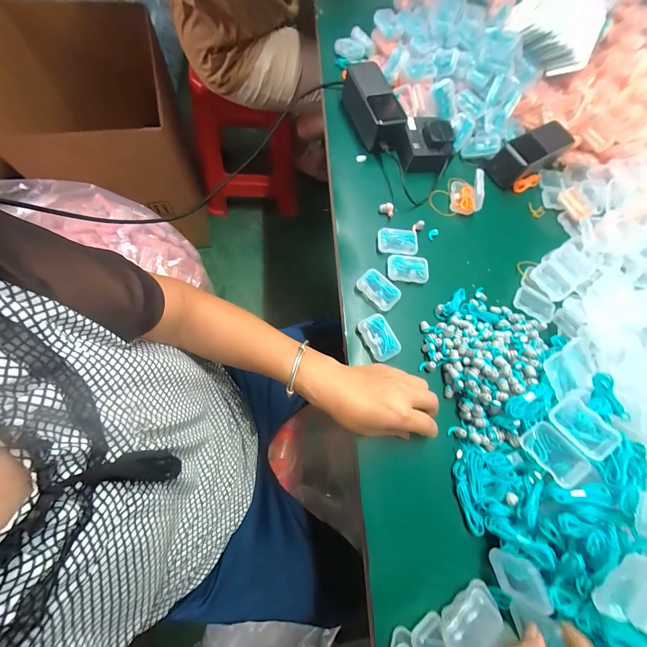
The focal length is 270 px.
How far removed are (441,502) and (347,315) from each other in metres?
0.247

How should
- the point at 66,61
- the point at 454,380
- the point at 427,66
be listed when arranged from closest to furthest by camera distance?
the point at 454,380
the point at 427,66
the point at 66,61

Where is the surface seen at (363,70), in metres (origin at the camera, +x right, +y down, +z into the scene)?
(0.061, -0.386, 0.415)

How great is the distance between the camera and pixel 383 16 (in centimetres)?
45.2

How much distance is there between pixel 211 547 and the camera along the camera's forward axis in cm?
32.0

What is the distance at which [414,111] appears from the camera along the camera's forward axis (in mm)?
414

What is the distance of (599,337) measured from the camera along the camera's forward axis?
34.8cm

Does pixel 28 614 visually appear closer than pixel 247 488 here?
Yes

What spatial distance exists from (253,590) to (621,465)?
45.3 centimetres

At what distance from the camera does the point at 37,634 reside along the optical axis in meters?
0.152

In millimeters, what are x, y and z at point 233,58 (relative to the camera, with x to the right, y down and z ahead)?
(-210, -618, 635)

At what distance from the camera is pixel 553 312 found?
15.06 inches

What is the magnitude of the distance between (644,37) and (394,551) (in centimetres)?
90.9

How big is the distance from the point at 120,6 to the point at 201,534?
4.672ft

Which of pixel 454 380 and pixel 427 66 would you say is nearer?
pixel 454 380

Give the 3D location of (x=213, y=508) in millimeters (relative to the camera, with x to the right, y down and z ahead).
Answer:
(-124, 209, 307)

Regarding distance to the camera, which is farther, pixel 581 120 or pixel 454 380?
pixel 581 120

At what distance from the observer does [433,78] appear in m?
0.435

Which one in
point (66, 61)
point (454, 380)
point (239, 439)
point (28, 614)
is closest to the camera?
point (28, 614)

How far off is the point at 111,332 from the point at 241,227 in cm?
110.5

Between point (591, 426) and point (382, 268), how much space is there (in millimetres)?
287

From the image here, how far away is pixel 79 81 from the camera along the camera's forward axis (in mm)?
956

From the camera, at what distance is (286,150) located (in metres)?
1.033
